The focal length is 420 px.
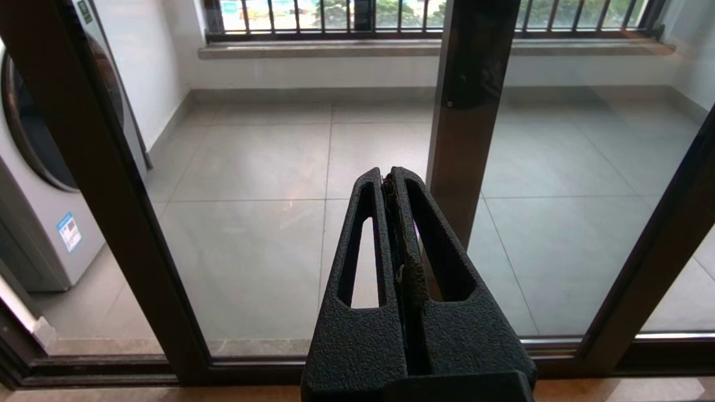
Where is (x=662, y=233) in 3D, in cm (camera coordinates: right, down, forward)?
(54.7, 5.8, 75.2)

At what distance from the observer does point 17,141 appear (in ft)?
3.252

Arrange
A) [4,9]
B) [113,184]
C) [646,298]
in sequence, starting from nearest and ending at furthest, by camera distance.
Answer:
[4,9] < [113,184] < [646,298]

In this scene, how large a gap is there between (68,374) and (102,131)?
82.1cm

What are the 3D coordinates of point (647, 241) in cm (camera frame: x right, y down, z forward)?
(53.9, 7.4, 77.9)

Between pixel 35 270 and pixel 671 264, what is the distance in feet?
5.158

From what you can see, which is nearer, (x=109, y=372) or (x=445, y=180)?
(x=445, y=180)

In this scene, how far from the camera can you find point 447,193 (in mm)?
693

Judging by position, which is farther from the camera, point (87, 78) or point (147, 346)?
point (147, 346)

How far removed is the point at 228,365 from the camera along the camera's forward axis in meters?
0.998

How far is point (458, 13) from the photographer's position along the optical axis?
1.585 feet

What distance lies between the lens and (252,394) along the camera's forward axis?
1006mm

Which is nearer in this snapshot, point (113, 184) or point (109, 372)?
point (113, 184)

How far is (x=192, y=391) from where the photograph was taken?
40.16 inches

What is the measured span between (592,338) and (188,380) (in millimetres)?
989

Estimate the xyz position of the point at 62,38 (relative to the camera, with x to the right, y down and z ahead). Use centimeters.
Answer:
(-34.7, -19.1, 47.9)

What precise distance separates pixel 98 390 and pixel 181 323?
370mm

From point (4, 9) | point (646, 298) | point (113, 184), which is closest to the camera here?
point (4, 9)

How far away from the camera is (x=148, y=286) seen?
30.72 inches

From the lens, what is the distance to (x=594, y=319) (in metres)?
0.986

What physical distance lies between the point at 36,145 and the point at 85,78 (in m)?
0.683

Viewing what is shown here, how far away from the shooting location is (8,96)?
0.947 m

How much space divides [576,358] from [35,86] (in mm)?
1237
